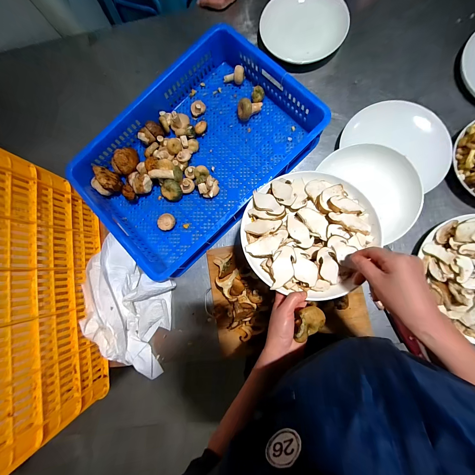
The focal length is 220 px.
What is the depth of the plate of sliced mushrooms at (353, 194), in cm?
40.7
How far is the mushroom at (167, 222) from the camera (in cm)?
60.3
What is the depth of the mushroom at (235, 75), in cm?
62.6
